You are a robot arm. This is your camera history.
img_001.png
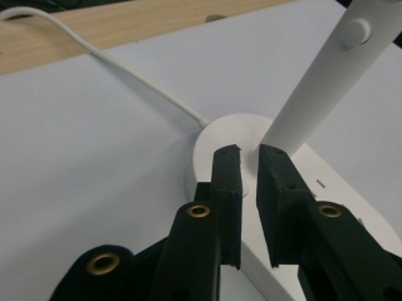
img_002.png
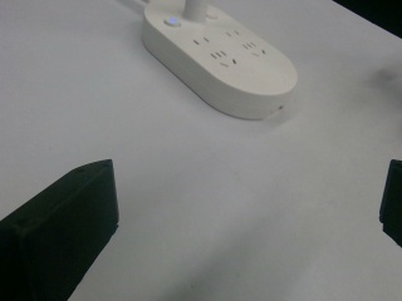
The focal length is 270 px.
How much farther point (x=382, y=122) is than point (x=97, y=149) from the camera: 0.097 m.
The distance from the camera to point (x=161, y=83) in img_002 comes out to 0.251 m.
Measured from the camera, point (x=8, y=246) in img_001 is 0.161 m away.
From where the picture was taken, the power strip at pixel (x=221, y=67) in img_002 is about 0.235 m away.
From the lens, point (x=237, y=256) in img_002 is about 0.160 m away.
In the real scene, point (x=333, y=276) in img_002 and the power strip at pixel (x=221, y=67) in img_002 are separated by 0.179 m, point to point.
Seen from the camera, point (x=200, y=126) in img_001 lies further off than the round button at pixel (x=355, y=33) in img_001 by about 0.126 m.
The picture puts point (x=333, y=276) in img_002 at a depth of 0.163 m.
